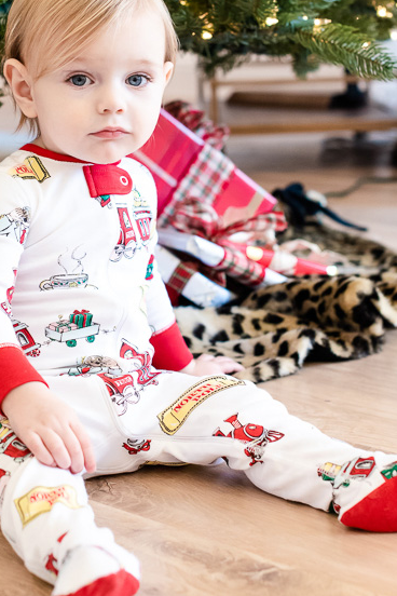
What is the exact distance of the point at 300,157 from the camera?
2720 millimetres

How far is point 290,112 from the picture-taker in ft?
9.09

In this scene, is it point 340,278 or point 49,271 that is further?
point 340,278

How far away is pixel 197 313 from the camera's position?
1.43m

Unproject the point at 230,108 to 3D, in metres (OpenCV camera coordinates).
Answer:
(0.09, -0.54, 2.83)

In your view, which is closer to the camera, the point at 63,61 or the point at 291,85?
the point at 63,61

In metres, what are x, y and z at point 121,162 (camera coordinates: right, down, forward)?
(-0.09, -0.15, 1.09)

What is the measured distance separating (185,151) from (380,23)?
395 millimetres

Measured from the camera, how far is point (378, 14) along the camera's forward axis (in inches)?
62.6

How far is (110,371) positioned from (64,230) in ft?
0.51

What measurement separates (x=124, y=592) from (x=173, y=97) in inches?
112

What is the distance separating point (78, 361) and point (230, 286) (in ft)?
1.84

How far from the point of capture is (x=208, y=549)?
878 millimetres

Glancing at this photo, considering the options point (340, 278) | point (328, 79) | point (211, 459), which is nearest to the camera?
point (211, 459)

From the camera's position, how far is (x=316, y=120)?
2547 mm

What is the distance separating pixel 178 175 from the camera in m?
1.56

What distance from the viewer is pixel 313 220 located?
1.93 m

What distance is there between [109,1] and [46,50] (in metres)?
0.08

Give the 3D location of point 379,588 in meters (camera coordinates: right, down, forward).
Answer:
(0.14, 0.23, 0.82)

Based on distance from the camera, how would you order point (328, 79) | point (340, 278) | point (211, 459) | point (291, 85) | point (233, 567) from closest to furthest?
1. point (233, 567)
2. point (211, 459)
3. point (340, 278)
4. point (328, 79)
5. point (291, 85)

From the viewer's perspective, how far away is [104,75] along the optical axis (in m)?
0.97

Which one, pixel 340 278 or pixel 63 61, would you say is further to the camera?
pixel 340 278

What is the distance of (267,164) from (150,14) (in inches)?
65.0
